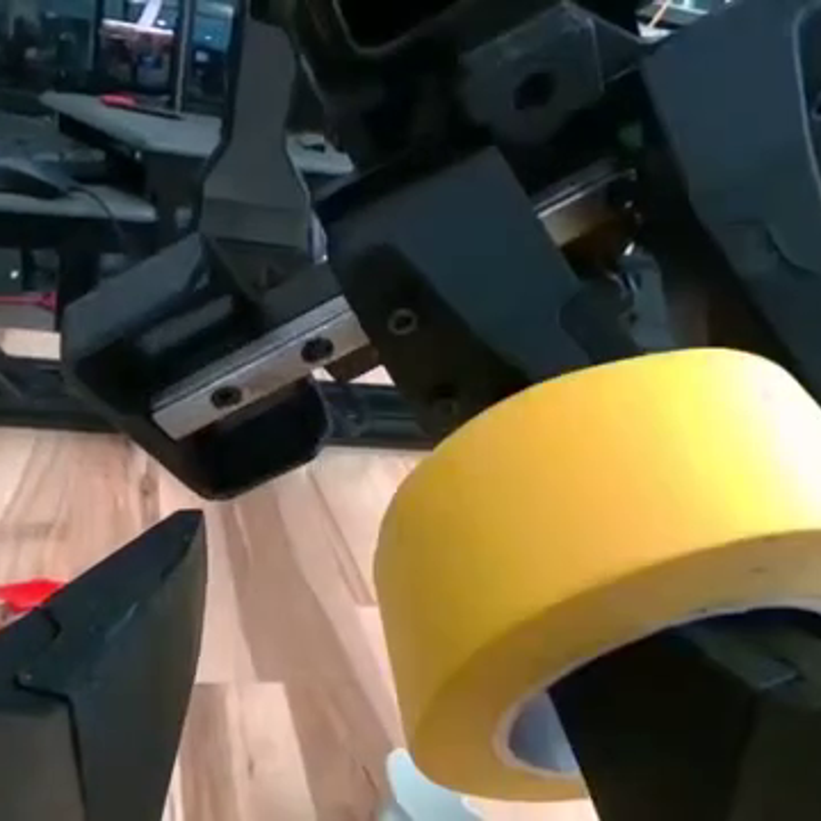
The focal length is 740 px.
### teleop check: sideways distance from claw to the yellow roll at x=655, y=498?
0.021 metres right

